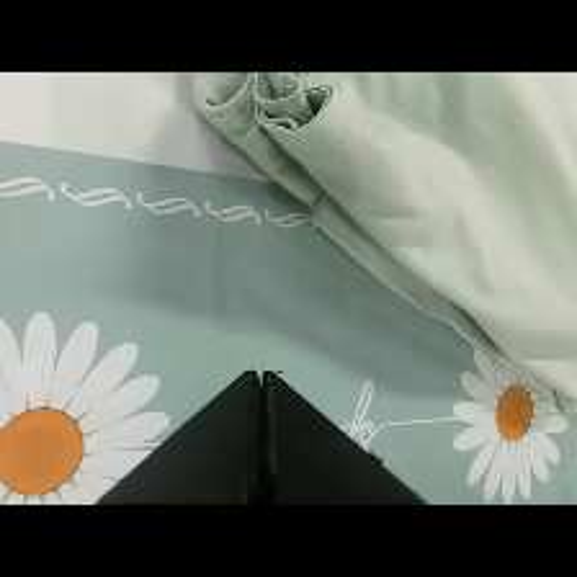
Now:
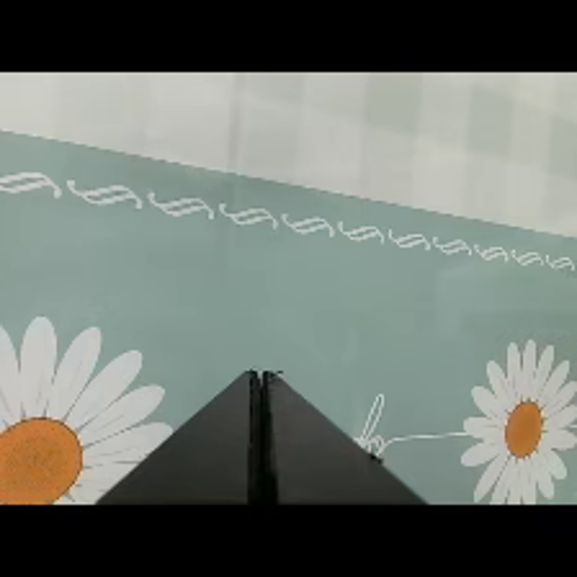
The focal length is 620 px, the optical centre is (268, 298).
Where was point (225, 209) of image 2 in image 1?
[209, 207]
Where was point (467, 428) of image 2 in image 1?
[457, 413]
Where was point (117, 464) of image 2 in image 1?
[117, 452]
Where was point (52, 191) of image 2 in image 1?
[47, 195]
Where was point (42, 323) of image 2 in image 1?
[42, 318]
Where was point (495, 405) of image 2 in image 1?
[484, 390]
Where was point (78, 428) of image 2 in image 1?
[79, 418]
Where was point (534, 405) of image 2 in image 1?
[523, 390]
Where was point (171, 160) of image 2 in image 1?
[157, 163]
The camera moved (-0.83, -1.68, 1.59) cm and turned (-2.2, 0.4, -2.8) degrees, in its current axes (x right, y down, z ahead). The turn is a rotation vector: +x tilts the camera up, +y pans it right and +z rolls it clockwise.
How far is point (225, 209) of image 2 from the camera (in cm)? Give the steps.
In image 1: (209, 207)
Lens distortion: small
With the camera's turn undone = (209, 207) rotated by (2.2, -0.4, 2.8) degrees = (209, 180)
Disparity in y = 180 - 209 = -29 px
Pixels from centre = 180 - 298 = -118 px
Depth = (focal length * move down - pixels from centre * move ahead) / disparity = (620 * (-1.68) - (-118) * 1.59) / (-29) = (-1041.6 - (-187.62)) / (-29) = -853.98 / (-29) = 29.4 cm
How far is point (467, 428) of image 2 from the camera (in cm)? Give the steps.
In image 1: (457, 413)
Lens distortion: small
With the camera's turn undone = (457, 413) rotated by (2.2, -0.4, 2.8) degrees = (446, 397)
Disparity in y = 397 - 428 = -31 px
Pixels from centre = 397 - 298 = 99 px
Depth = (focal length * move down - pixels from centre * move ahead) / disparity = (620 * (-1.68) - 99 * 1.59) / (-31) = (-1041.6 - 157.41) / (-31) = -1199.01 / (-31) = 38.7 cm
